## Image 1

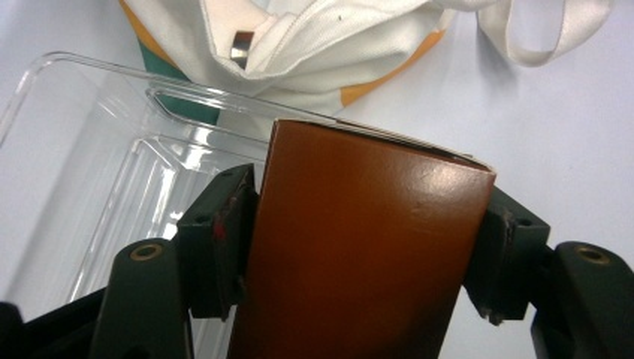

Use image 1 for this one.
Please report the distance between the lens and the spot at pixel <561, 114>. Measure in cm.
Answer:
Roughly 21.7 cm from the viewpoint.
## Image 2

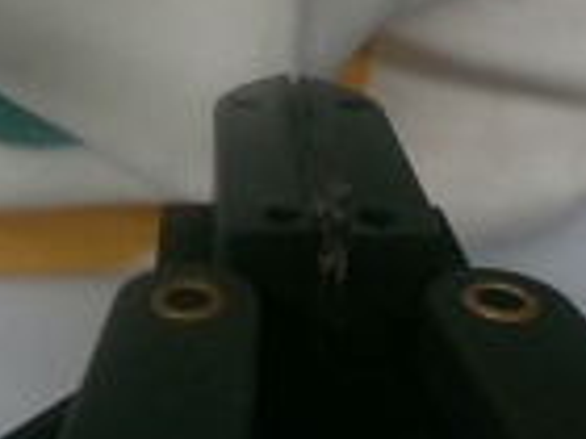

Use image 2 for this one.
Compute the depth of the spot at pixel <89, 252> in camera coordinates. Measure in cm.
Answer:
It's 16.5 cm away.
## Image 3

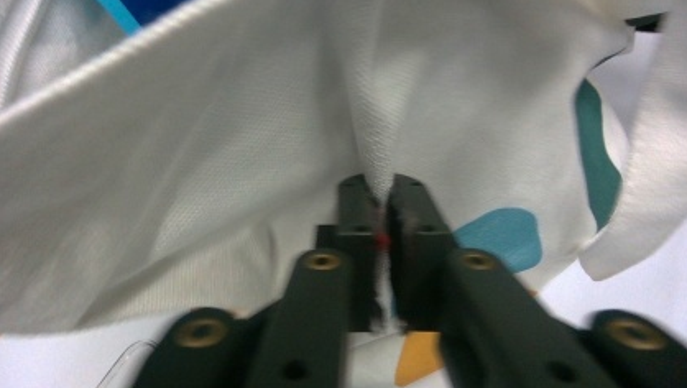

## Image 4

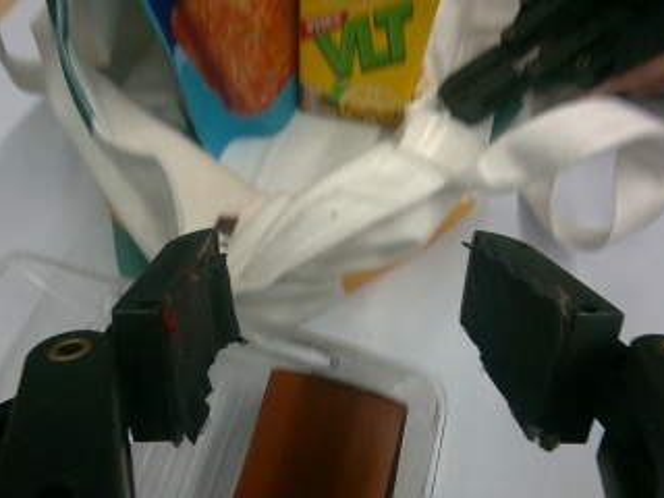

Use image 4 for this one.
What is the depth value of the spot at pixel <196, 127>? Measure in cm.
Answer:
Looks like 22.4 cm.
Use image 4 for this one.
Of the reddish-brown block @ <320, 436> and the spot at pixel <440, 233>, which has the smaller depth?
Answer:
the reddish-brown block @ <320, 436>
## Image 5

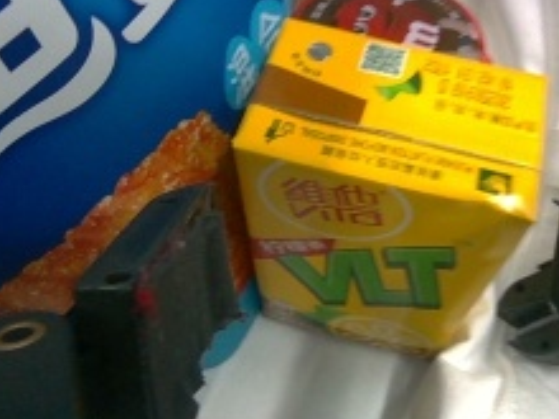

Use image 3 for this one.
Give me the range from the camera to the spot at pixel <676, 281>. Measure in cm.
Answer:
Roughly 21.1 cm.
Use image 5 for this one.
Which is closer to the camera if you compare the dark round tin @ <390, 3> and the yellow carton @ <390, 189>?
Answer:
I'd say the yellow carton.
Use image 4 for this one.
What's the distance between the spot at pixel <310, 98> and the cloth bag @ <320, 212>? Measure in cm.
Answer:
Roughly 12.6 cm in a straight line.
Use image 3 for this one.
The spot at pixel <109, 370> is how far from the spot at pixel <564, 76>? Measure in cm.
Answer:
They're about 34.6 cm apart.
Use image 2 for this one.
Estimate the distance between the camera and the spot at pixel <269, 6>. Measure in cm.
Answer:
About 12.5 cm from the camera.
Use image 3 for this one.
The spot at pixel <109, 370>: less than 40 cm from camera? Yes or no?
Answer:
Yes
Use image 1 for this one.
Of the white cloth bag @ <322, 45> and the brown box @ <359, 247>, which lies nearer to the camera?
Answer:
The closer one is the brown box.
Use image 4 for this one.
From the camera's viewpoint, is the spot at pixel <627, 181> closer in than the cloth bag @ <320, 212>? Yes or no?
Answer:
No
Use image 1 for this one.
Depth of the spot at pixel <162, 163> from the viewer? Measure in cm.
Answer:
The camera is 19.4 cm from the spot at pixel <162, 163>.
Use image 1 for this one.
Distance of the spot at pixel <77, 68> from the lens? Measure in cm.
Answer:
That's 20.6 cm.
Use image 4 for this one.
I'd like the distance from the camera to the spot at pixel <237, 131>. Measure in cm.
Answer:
That's 25.9 cm.
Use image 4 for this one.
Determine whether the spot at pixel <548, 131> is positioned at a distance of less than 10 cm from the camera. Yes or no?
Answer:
No
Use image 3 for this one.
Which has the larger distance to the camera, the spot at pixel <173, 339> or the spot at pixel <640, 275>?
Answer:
Farther: the spot at pixel <640, 275>
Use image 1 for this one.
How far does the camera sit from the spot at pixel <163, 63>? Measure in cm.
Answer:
About 18.3 cm.
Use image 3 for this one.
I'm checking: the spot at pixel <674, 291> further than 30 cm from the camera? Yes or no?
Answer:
No
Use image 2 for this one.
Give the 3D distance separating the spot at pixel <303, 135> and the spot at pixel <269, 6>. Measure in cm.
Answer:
They're about 3.6 cm apart.
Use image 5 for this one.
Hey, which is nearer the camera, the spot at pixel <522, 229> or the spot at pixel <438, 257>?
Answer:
I'd say the spot at pixel <522, 229>.
